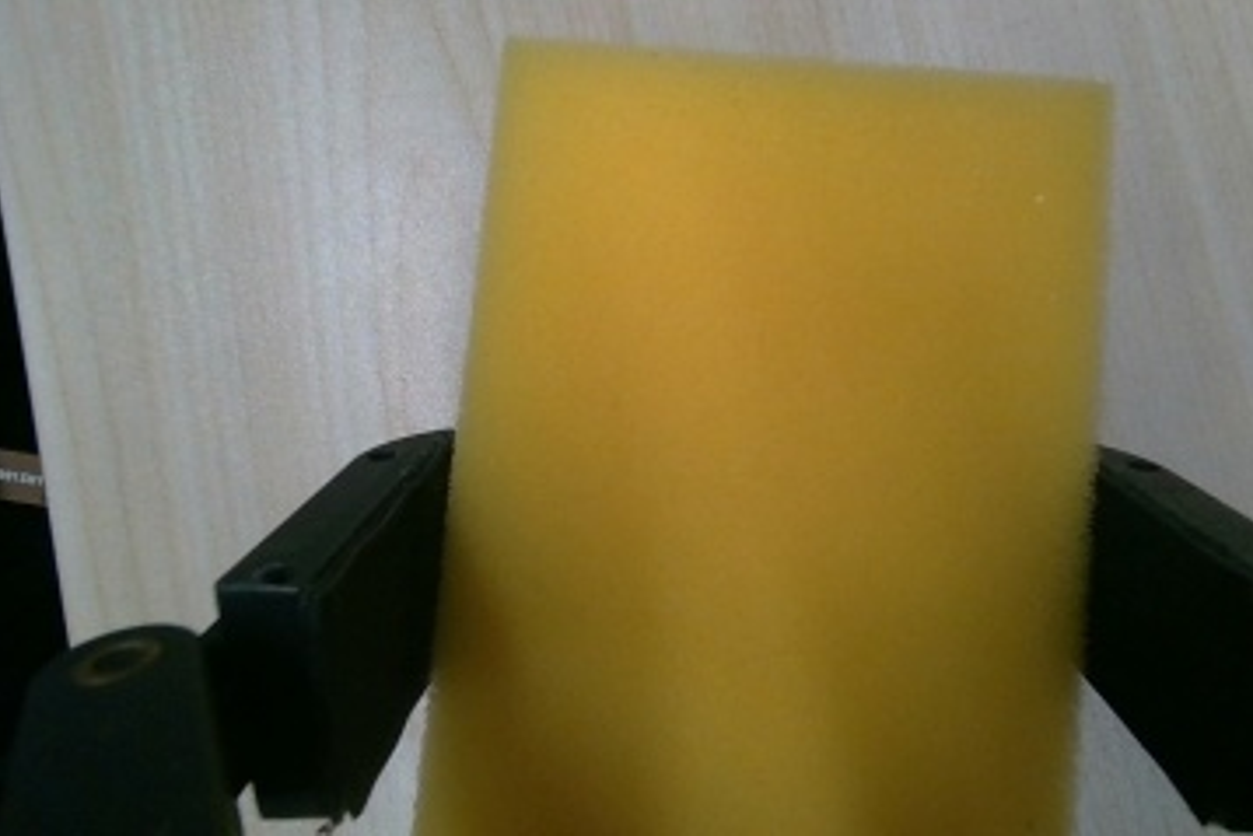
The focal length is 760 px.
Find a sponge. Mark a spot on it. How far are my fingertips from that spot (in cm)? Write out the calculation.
Where the fingertips would meet: at (731, 460), depth: about 11.2 cm
Sponge: at (757, 652), depth: about 7.0 cm
Ahead = object depth - fingertip depth = 7.0 - 11.2 = -4.2 cm
Right of the fingertips: about -0.1 cm
Down from the fingertips: about 1.5 cm
Total distance = sqrt(ahead^2 + right^2 + down^2) = sqrt((-4.2)^2 + (-0.1)^2 + 1.5^2) = 4.5 cm
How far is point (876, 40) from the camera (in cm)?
12.0
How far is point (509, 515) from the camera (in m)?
0.071
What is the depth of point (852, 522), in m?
0.070
